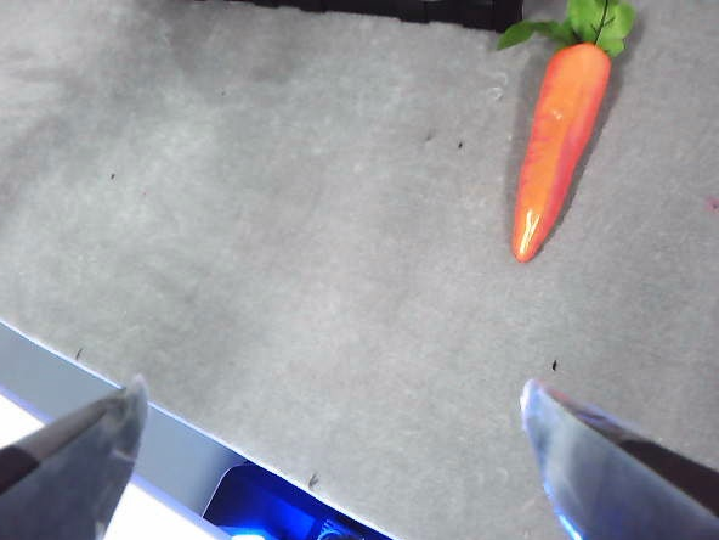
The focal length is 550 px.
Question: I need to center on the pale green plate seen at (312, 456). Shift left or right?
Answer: Not in view

Question: Give the pixel coordinates of the smooth orange-red tapered toy carrot.
Answer: (558, 144)

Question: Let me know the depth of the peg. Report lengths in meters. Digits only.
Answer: Peg not found

